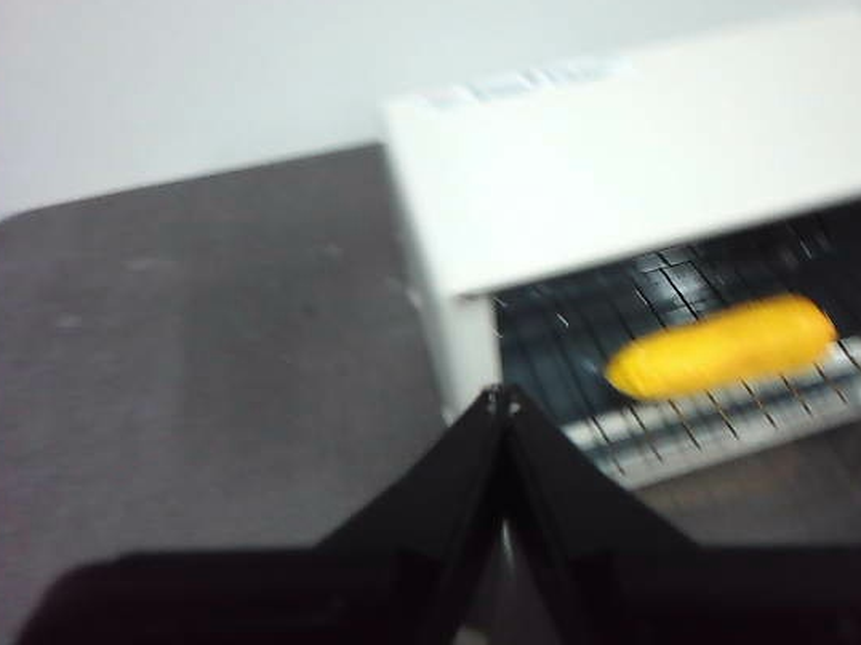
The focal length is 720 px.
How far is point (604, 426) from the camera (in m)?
0.440
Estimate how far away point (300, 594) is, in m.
0.053
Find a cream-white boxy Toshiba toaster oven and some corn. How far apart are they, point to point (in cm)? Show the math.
Cream-white boxy Toshiba toaster oven: at (592, 204), depth ~ 37.2 cm
Corn: at (770, 336), depth ~ 41.7 cm
Gap in the image plane ~ 12.9 cm
Depth gap = 41.7 - 37.2 = 4.5 cm
Straight-line distance = sqrt(gap in the image plane**2 + depth gap**2) = sqrt(12.9**2 + 4.5**2) = 13.7 cm
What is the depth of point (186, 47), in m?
0.726
